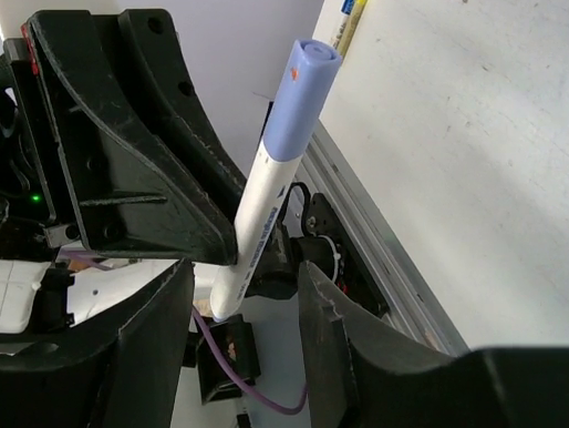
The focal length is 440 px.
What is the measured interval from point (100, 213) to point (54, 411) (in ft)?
0.47

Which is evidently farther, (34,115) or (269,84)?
(269,84)

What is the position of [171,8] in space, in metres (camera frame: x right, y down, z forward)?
(-0.155, -0.280, 0.585)

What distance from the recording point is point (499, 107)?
34.1cm

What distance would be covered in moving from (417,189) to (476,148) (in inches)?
2.96

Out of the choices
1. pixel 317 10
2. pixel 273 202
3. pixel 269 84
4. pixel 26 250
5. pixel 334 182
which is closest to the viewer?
pixel 273 202

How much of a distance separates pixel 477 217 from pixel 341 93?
26.2 cm

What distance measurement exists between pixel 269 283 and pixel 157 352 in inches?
14.46

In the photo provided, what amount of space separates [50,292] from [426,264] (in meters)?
0.41

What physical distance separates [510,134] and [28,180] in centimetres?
33.8

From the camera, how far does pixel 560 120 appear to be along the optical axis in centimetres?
29.7

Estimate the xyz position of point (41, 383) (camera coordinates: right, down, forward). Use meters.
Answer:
(-0.027, 0.019, 0.047)

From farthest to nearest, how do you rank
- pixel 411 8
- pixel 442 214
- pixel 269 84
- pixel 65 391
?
pixel 269 84, pixel 411 8, pixel 442 214, pixel 65 391

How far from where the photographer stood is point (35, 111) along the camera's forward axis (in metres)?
0.18

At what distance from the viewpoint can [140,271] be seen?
48.3 cm

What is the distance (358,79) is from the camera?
1.702 feet

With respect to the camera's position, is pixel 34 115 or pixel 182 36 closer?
pixel 34 115

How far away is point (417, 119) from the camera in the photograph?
16.71 inches

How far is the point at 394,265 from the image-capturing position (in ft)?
1.50

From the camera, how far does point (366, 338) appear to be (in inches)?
3.27

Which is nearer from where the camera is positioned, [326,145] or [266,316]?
[326,145]

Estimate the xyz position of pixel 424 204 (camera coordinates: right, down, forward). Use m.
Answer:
(0.131, -0.009, 0.414)

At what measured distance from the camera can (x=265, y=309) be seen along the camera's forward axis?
0.77 meters
